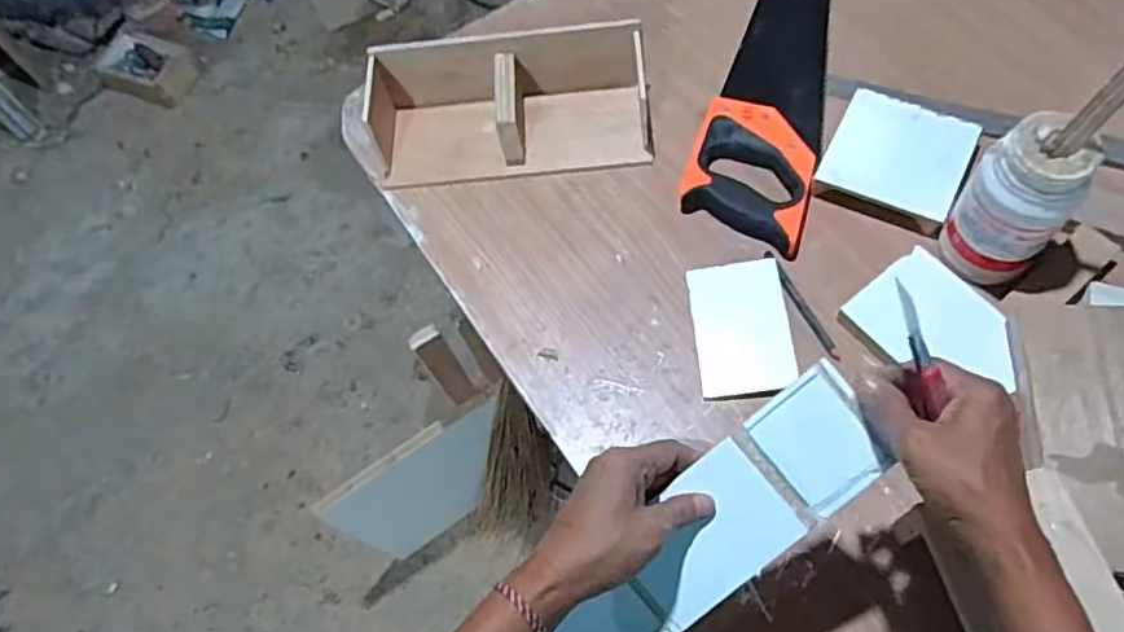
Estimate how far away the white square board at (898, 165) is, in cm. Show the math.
Edge pixels: (834, 133), (965, 177)
Actual span ~ 12.7 cm
Span in pixels = sqrt((965 - 834)**2 + (177 - 133)**2) = 138 px
Focal length ~ 730 px
Depth = focal length * actual span / span in pixels = 730 * 12.7 / 138 = 67.2 cm
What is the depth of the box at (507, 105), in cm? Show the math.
Edge pixels: (361, 117), (647, 89)
Actual span ~ 27.4 cm
Span in pixels = sqrt((647 - 361)**2 + (117 - 89)**2) = 287 px
Depth = focal length * actual span / span in pixels = 730 * 27.4 / 287 = 69.7 cm
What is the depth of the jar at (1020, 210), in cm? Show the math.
Edge pixels: (1071, 116), (943, 261)
Actual span ~ 15.4 cm
Span in pixels = sqrt((1071 - 943)**2 + (261 - 116)**2) = 193 px
Depth = focal length * actual span / span in pixels = 730 * 15.4 / 193 = 58.2 cm
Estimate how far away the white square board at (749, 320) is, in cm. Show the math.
Edge pixels: (729, 264), (751, 398)
Actual span ~ 11.6 cm
Span in pixels = sqrt((751 - 729)**2 + (398 - 264)**2) = 136 px
Depth = focal length * actual span / span in pixels = 730 * 11.6 / 136 = 62.3 cm
